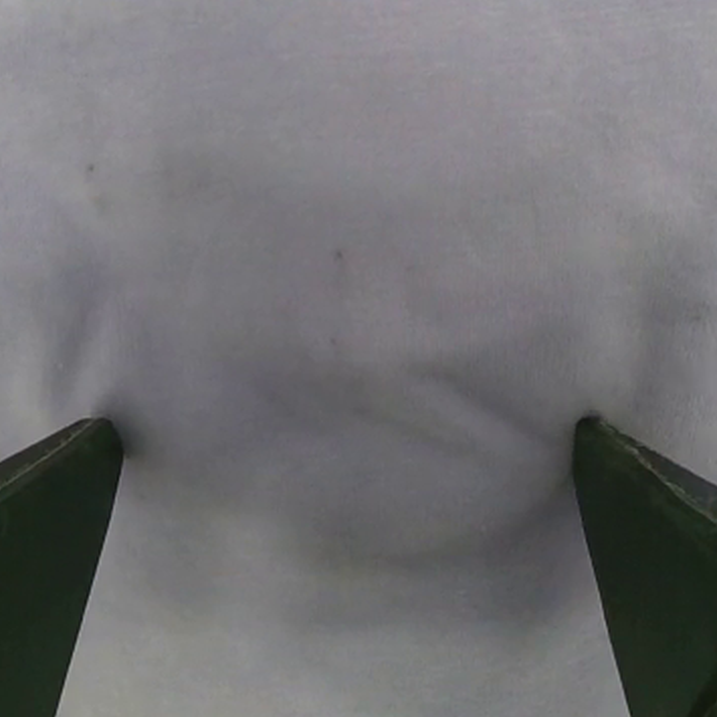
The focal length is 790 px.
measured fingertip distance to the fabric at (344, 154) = 53 millimeters.
